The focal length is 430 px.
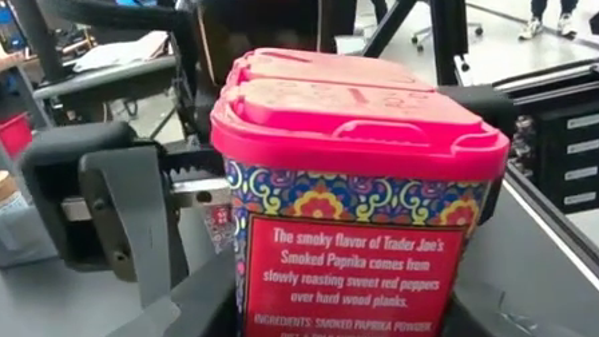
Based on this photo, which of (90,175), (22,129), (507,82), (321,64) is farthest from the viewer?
(22,129)

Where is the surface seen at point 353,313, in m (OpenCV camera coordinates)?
(0.009, 0.023, 0.069)

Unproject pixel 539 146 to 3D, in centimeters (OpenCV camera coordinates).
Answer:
(35.0, -3.2, 64.6)

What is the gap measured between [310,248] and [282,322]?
1.2 centimetres

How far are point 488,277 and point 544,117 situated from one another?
359mm

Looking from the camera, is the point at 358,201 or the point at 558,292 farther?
the point at 558,292

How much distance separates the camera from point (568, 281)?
347mm

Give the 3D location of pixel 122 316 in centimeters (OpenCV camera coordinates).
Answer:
(-18.1, 15.1, 42.9)

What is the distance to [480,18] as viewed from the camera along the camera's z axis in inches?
177.27

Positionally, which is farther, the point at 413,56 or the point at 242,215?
the point at 413,56

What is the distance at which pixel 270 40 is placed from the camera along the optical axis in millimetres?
161

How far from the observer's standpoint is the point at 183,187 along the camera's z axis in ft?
0.551

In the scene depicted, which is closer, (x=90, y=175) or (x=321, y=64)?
(x=321, y=64)

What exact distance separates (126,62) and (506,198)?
34.58 inches

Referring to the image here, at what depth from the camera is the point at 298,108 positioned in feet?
0.202

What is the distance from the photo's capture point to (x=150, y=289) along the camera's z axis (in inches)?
5.05

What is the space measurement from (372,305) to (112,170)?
11.0 cm

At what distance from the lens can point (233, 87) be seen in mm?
73

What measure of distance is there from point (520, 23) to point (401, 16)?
407.5 cm

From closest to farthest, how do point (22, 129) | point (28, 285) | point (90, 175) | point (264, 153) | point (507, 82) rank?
point (264, 153) < point (90, 175) < point (28, 285) < point (507, 82) < point (22, 129)

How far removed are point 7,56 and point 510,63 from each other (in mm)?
3496

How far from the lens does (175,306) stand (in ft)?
0.220

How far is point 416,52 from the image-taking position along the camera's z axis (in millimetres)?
4097
